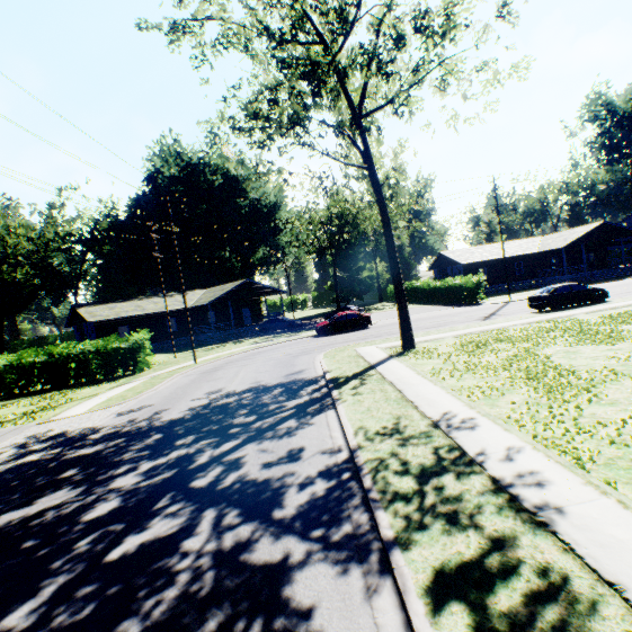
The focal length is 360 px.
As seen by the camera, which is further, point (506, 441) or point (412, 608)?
point (506, 441)

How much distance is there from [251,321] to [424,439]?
43.3 meters

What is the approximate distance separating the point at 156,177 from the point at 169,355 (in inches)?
1521

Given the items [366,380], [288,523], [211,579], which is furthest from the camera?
[366,380]

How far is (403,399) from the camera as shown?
422 inches

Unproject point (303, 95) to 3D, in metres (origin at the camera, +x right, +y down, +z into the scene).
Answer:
(-0.55, -10.00, 16.10)

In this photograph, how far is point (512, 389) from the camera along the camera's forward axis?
33.7 ft

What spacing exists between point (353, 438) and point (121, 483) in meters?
5.44

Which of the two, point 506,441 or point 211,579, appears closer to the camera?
point 211,579

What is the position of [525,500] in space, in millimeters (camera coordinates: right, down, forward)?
(3116, 2742, 5306)

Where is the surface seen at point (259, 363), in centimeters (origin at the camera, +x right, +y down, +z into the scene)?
(-338, 285, 2207)

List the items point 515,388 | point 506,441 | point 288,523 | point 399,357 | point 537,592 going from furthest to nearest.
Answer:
point 399,357, point 515,388, point 506,441, point 288,523, point 537,592

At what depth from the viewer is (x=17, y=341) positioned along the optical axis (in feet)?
246

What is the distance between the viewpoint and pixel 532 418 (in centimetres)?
797

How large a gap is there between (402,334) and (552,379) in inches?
335

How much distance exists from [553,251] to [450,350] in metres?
40.2

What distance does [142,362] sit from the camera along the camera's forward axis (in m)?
26.5

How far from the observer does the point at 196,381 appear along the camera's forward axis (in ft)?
65.0

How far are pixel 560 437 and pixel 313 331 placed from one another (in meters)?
28.0

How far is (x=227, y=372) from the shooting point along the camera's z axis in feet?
68.6

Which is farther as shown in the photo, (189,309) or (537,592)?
(189,309)

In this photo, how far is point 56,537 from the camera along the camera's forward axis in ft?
22.3

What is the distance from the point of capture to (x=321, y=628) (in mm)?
4053
